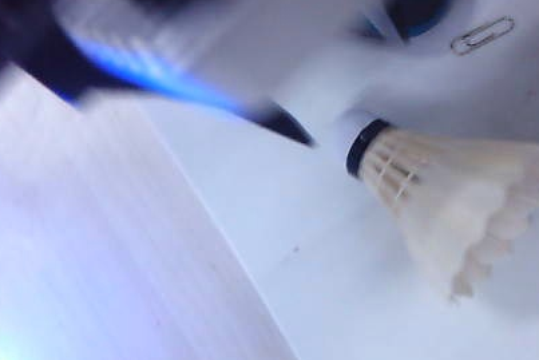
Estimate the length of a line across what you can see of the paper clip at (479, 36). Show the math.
Physical size ~ 3.0 cm
Edges: (451, 51), (513, 20)
Size in pixels = sqrt((513 - 451)**2 + (51 - 20)**2) = 69 px
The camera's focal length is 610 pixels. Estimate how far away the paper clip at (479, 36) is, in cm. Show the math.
Distance from the camera = focal length * physical size / size in pixels = 610 * 3.0 / 69 = 26.5 cm
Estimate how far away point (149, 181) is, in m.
0.333
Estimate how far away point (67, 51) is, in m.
0.136
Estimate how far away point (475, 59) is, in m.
0.265
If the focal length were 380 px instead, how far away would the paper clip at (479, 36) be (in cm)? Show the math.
Distance from the camera = focal length * physical size / size in pixels = 380 * 3.0 / 69 = 16.5 cm
